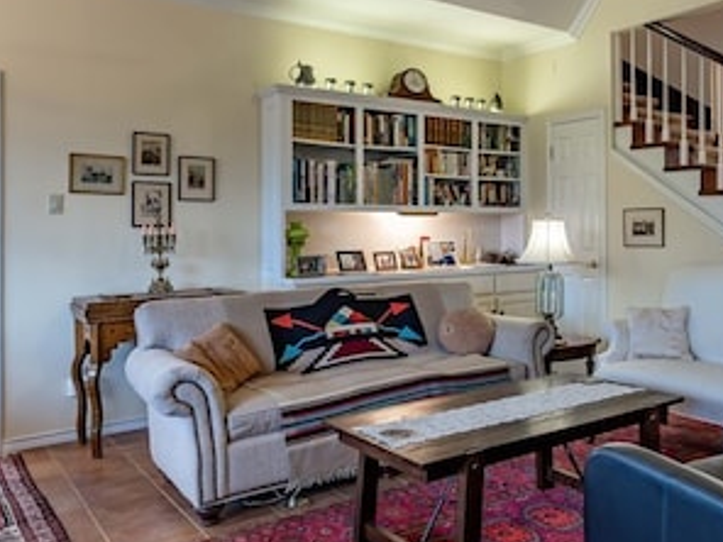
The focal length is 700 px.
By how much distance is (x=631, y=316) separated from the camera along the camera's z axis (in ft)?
12.8

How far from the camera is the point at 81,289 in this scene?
443 centimetres

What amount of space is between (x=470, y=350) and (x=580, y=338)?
44.2 inches

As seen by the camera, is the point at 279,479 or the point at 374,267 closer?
the point at 279,479

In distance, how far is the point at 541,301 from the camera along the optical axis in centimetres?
460

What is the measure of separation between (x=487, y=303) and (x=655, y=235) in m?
1.44

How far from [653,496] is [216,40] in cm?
405

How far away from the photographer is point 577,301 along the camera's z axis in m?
5.29

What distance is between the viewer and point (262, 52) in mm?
4899

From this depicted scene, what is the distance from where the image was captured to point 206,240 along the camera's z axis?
477 cm

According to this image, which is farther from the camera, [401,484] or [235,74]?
[235,74]

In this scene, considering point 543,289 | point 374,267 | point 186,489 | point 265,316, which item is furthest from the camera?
point 374,267

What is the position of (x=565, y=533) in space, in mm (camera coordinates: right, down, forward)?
(806, 1019, 2693)

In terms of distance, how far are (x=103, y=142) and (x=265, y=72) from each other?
1146 millimetres

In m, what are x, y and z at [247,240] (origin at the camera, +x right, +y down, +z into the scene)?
(-0.72, -0.22, 4.91)

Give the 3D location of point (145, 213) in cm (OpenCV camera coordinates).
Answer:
(-127, -37, 456)

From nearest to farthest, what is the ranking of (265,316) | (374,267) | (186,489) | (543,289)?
(186,489), (265,316), (543,289), (374,267)

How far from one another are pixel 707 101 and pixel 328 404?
4348 millimetres

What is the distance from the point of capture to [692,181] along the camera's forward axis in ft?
14.2

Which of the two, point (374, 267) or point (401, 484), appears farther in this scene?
point (374, 267)

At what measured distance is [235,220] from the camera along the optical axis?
4.85 meters

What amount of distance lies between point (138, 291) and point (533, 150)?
3.17 metres

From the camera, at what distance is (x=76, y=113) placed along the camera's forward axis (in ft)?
14.3
